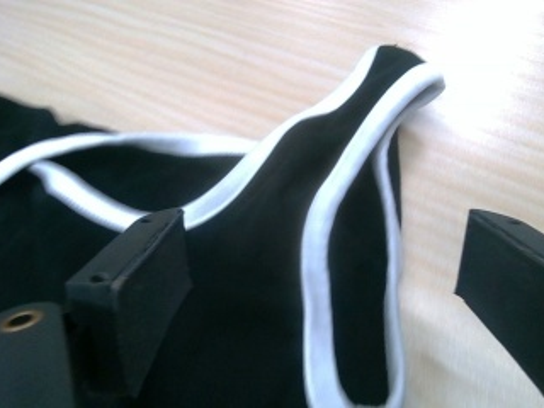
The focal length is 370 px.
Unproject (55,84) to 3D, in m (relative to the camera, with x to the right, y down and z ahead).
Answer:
(-0.139, -0.077, 0.243)

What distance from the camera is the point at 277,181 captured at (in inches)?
6.58

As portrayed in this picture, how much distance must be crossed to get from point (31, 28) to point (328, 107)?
0.247 m

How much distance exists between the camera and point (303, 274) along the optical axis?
145 millimetres

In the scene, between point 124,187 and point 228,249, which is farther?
point 124,187

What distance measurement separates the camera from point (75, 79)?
0.797 ft

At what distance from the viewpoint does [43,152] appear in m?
0.184

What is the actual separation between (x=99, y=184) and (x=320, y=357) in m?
0.132

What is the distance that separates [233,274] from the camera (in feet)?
0.468

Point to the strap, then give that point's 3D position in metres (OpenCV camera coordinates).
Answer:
[354,160], at (0.036, -0.019, 0.159)

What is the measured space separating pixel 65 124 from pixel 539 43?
0.277 metres

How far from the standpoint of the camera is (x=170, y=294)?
0.086 meters

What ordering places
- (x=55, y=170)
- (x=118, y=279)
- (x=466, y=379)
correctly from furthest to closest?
(x=55, y=170) → (x=466, y=379) → (x=118, y=279)

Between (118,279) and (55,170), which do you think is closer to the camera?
(118,279)

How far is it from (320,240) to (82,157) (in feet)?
0.413

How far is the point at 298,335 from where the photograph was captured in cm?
13.6

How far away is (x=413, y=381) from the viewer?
125 mm

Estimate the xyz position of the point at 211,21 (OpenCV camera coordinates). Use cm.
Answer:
(-4.2, -12.8, 26.0)
